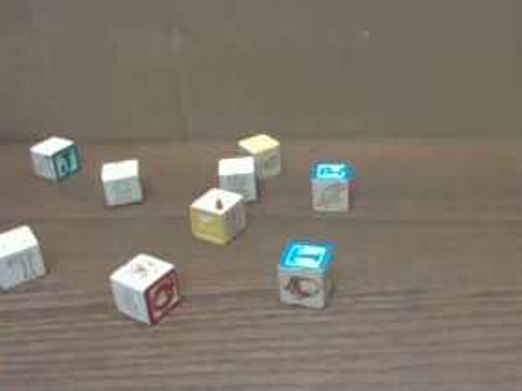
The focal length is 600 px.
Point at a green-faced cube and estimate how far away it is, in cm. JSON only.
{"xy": [54, 154], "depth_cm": 56.7}
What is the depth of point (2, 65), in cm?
64.1
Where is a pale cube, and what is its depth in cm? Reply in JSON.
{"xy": [11, 248], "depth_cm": 42.4}
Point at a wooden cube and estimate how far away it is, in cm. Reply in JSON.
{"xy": [144, 283], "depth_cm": 37.7}
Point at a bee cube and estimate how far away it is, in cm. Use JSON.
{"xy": [303, 273], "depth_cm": 38.4}
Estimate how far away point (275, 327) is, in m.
0.376
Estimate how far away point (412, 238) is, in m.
0.458
